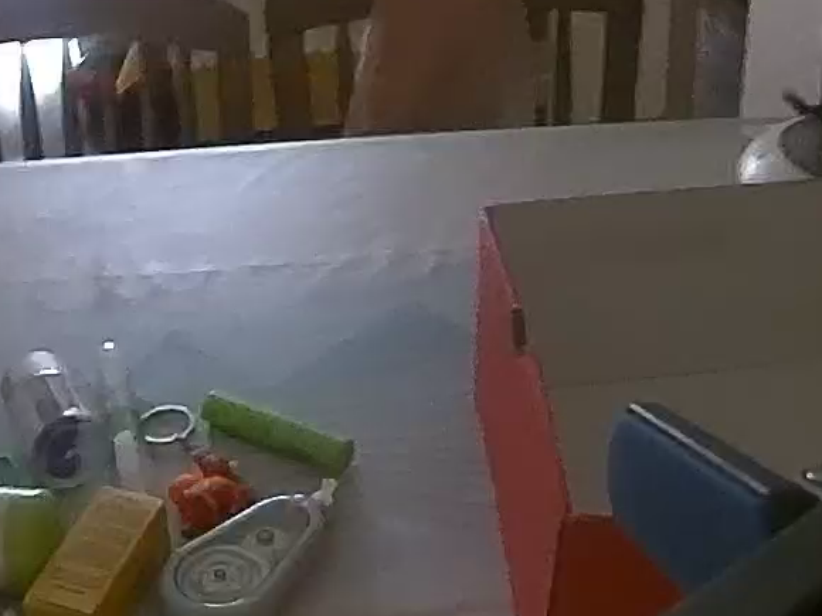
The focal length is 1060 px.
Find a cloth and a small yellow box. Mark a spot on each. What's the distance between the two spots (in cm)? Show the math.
Cloth: pixel (448, 38), depth ≈ 117.8 cm
Small yellow box: pixel (109, 557), depth ≈ 38.5 cm
Offset in the image plane ≈ 39.0 cm
Depth offset = 117.8 − 38.5 = 79.3 cm
Total distance = √(offset in the image plane² + depth offset²) = √(39.0² + 79.3²) = 88.4 cm
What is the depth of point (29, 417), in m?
0.459
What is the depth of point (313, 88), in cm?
124.1
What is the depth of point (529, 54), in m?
1.209
